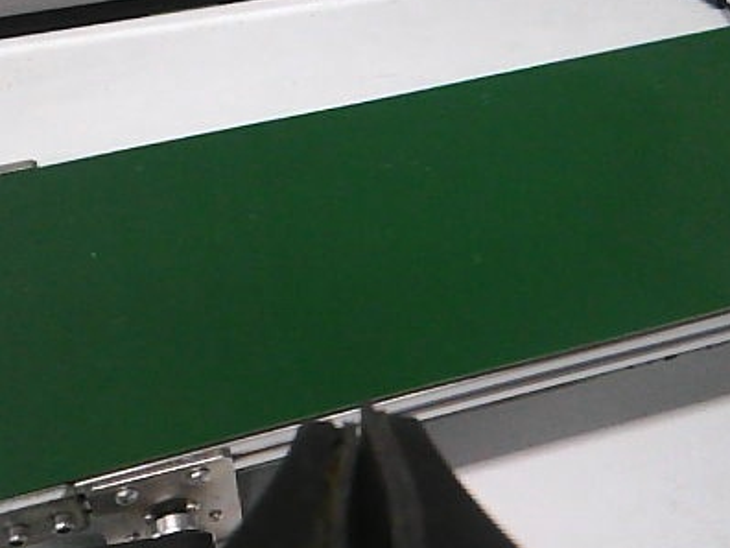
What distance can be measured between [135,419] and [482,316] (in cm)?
13.1

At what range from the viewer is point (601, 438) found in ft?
1.28

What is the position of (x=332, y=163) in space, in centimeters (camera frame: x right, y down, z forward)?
(-1.4, -4.8, 39.2)

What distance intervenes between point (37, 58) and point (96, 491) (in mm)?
327

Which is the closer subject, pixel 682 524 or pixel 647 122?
pixel 682 524

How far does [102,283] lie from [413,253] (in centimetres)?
12.2

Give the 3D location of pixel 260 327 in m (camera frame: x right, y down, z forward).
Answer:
(-0.039, 0.020, 0.340)

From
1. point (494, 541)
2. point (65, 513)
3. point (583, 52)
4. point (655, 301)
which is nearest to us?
point (494, 541)

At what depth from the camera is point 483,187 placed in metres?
0.38

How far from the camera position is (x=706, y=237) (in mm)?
368

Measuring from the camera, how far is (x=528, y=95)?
41.9 cm

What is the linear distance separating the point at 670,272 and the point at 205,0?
1.152 ft

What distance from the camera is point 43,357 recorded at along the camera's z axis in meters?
0.33

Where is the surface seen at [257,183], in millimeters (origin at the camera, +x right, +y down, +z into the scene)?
(-46, -38, 385)

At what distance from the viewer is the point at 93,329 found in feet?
1.11

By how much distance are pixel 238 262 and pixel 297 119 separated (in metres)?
0.08

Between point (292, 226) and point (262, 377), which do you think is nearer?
point (262, 377)

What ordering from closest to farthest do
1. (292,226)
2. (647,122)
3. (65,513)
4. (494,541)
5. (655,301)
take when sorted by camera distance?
(494,541), (65,513), (655,301), (292,226), (647,122)

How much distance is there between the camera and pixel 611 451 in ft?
1.27

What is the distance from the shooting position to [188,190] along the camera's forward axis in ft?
1.25

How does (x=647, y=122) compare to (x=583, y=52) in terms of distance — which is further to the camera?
(x=583, y=52)

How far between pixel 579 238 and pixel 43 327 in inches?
8.31

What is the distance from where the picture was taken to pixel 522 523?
0.37 meters
